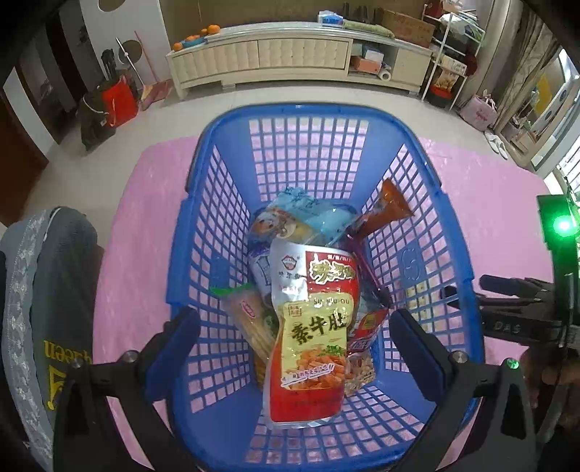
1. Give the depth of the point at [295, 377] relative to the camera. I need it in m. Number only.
0.13
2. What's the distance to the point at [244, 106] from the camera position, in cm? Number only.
16
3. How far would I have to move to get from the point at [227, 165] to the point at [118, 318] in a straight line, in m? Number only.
0.23
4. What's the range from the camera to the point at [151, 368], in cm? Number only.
6
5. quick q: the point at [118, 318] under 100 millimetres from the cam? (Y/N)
N
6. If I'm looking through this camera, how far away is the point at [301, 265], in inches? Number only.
7
